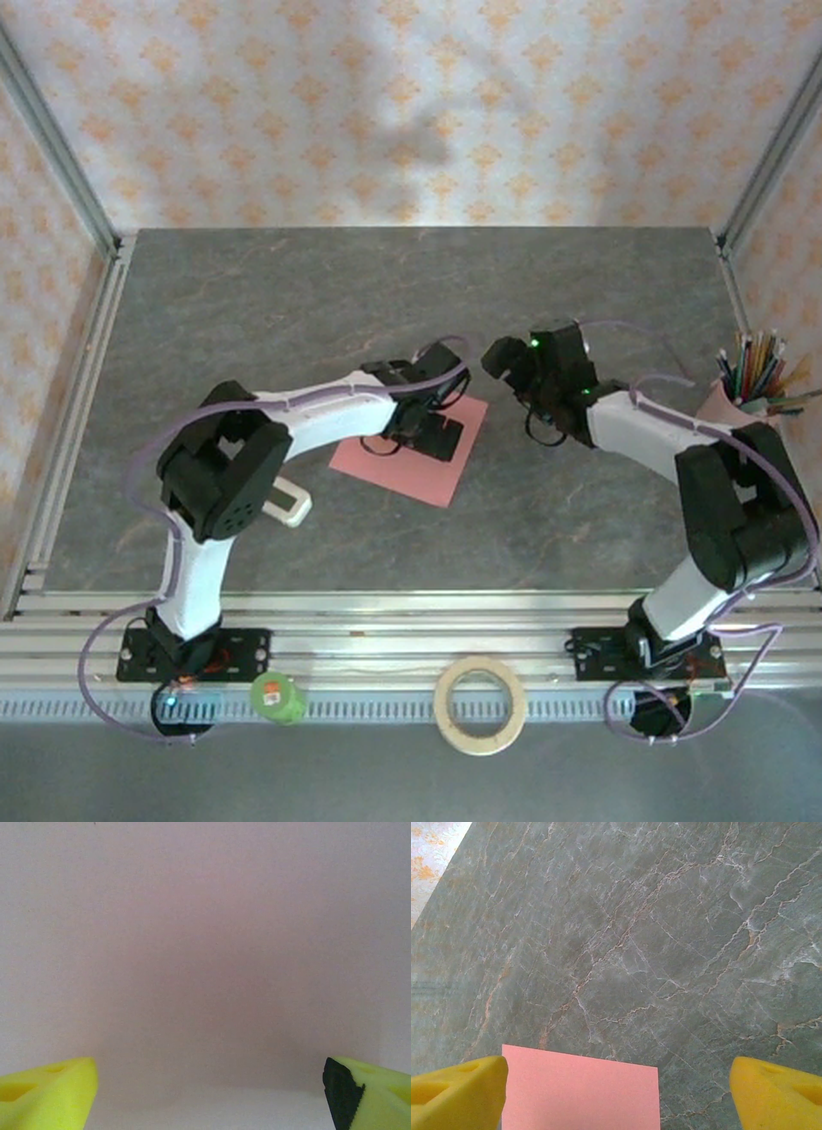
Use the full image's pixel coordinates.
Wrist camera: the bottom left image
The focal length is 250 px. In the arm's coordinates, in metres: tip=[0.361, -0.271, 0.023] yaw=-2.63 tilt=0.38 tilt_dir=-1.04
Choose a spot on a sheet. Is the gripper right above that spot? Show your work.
Sheet: at (205, 951)
Spot straight below the gripper: (206, 1060)
Offset right in the picture ≈ 0.001 m
Offset up in the picture ≈ 0.044 m
Picture right, in the arm's axes = (cos(yaw), sin(yaw)) = (cos(-2.63), sin(-2.63)) = (-0.872, -0.490)
Picture up, in the arm's axes = (-sin(yaw), cos(yaw)) = (0.490, -0.872)
Move = offset right * picture right + offset up * picture up = 0.001 * (-0.872, -0.490) + 0.044 * (0.490, -0.872) = (0.021, -0.039) m
New position = tip + move = (0.361, -0.271) + (0.021, -0.039) = (0.382, -0.310) m
Length of the move = sqrt(0.021^2 + (-0.039)^2) = 0.044 m
Lined up (within 0.02 m)? 0.044 >= 0.02, so no
